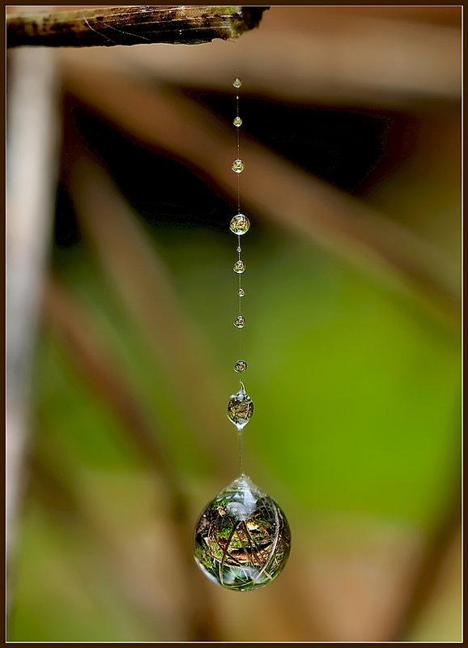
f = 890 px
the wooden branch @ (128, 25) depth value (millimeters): 29
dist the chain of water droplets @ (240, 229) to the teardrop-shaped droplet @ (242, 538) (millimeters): 11
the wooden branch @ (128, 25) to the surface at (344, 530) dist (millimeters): 22
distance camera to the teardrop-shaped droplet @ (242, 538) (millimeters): 29
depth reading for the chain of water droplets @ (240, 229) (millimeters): 31
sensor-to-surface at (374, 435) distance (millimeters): 38
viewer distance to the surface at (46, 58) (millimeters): 36
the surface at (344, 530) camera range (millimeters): 38
